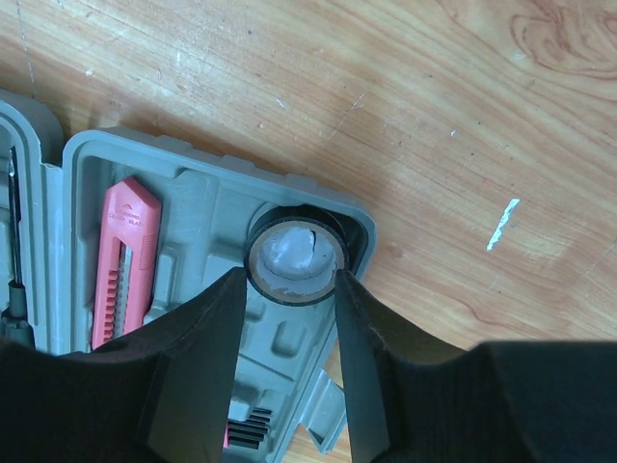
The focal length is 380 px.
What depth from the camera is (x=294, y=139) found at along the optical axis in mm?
153

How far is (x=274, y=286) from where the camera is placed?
0.521 feet

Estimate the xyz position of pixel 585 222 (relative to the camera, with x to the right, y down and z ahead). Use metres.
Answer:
(0.121, -0.003, 0.160)

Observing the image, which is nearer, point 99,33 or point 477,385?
point 477,385

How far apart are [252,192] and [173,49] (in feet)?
0.202

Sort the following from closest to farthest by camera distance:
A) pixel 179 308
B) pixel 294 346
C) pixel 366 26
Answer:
pixel 179 308
pixel 366 26
pixel 294 346

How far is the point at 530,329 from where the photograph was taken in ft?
0.613

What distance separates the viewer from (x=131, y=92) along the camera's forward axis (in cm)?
14.9

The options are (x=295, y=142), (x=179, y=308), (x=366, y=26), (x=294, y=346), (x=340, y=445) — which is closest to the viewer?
(x=179, y=308)

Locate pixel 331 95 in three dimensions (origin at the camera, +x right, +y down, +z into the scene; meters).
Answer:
(0.010, -0.052, 0.144)

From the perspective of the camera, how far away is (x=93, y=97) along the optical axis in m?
0.151

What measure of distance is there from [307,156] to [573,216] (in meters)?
0.117

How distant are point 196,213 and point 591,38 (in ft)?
0.535

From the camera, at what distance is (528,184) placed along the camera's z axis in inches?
6.08

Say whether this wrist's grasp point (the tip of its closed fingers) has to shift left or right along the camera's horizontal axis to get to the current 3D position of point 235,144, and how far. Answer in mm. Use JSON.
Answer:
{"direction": "left", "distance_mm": 23}

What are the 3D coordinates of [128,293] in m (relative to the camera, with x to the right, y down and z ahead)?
(-0.082, 0.030, 0.172)

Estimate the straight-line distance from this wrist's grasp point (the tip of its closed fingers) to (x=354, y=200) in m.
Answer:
0.042

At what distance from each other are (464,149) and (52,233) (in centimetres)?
17.3

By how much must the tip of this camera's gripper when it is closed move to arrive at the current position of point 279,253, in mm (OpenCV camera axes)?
(-5, -9, 9)

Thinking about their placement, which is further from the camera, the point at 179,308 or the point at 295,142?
the point at 295,142

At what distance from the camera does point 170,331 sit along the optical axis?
3.32 inches

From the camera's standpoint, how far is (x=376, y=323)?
0.295 feet

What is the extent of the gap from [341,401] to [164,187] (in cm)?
12.7

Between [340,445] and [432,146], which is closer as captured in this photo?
[432,146]

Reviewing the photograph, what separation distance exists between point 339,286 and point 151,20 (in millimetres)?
118

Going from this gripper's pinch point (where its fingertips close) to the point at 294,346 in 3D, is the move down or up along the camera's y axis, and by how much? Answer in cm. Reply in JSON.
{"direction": "down", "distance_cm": 4.1}

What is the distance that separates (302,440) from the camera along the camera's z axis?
237 millimetres
